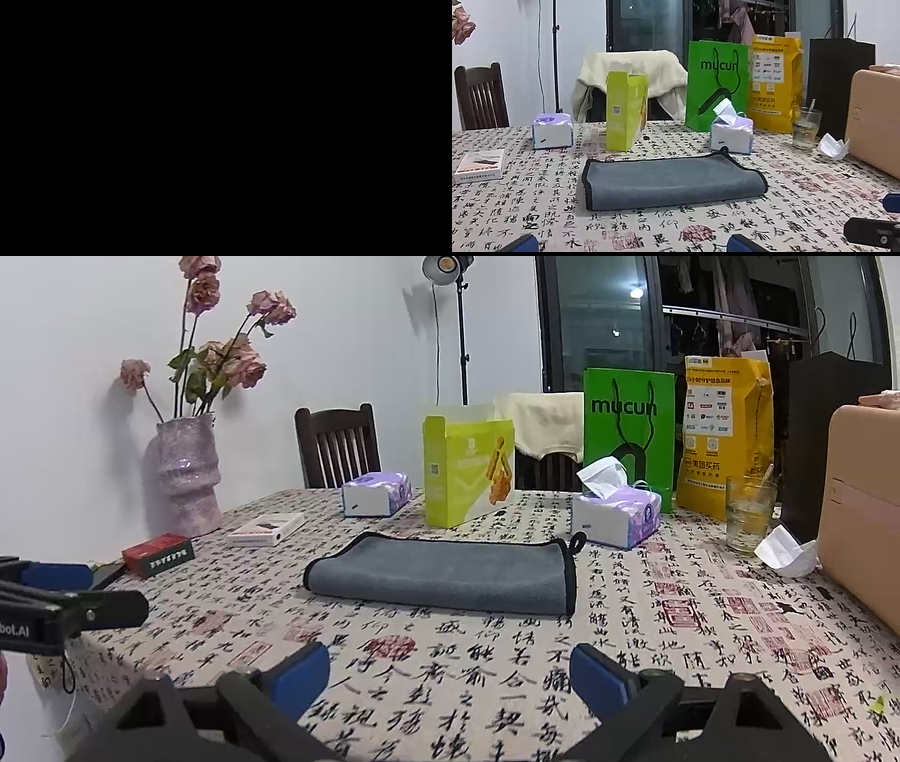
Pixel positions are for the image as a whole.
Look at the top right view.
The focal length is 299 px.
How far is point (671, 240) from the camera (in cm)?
35.9
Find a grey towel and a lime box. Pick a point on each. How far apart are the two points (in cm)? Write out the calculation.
Grey towel: at (671, 181), depth: about 46.8 cm
Lime box: at (626, 115), depth: about 66.2 cm
Difference across the image: about 15.5 cm
Depth difference = 66.2 - 46.8 = 19.4 cm
Distance = sqrt(difference across the image^2 + depth difference^2) = sqrt(15.5^2 + 19.4^2) = 24.8 cm
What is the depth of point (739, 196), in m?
0.455
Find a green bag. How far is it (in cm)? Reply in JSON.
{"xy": [717, 85], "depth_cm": 83.4}
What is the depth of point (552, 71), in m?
1.932
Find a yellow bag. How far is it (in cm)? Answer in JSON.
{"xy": [776, 85], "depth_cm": 83.1}
